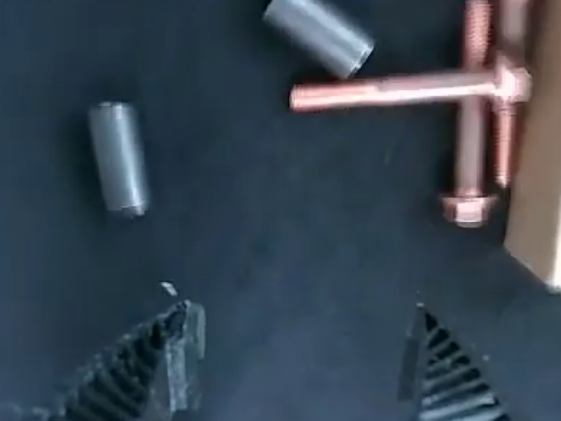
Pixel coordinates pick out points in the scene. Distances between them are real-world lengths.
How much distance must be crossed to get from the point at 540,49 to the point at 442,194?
6.1cm

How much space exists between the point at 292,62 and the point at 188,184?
5.9 centimetres

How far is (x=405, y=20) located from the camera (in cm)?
24.2

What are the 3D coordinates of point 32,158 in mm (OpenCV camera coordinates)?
(-92, -19, 236)

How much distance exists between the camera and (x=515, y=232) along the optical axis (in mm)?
252

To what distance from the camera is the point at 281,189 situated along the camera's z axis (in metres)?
0.249

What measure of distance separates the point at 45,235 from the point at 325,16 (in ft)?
0.429

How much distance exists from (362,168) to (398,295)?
0.177 ft

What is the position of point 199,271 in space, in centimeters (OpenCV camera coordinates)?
(-3.2, 2.4, 25.2)

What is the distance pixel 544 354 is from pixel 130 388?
0.217 meters

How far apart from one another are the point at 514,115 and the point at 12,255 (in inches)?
7.59

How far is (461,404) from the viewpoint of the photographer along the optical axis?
0.351 feet

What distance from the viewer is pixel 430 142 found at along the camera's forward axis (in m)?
0.252

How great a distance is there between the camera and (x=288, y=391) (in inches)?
10.55

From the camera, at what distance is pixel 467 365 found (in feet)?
0.385

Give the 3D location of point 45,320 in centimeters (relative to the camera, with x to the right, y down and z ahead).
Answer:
(-9.3, 4.3, 25.1)

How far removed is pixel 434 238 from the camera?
260 millimetres

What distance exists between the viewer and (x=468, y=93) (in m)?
0.233
